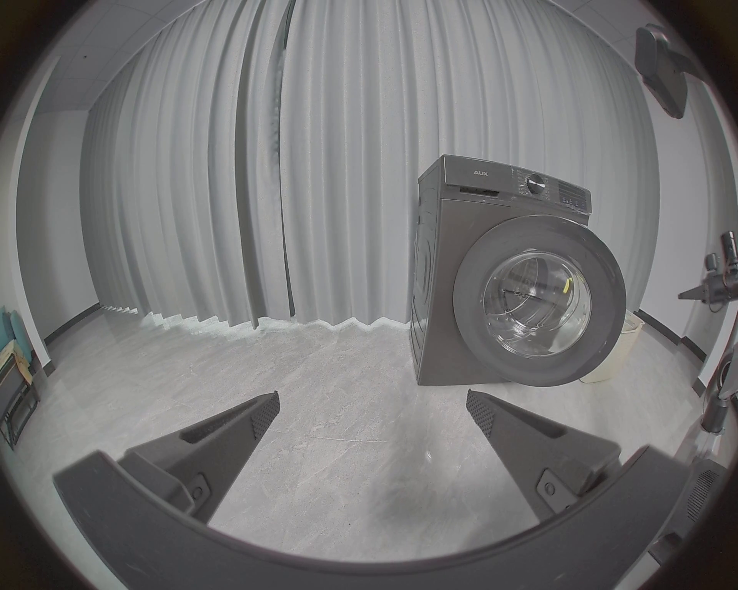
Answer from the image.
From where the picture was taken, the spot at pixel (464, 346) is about 67 cm away.
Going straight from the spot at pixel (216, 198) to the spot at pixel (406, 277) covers 115 cm.
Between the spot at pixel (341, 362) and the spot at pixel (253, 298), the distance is 65 cm.
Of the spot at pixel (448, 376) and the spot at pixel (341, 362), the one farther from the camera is the spot at pixel (341, 362).
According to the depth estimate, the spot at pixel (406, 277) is 108 cm from the camera.
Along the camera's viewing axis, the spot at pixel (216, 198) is 86 cm out.
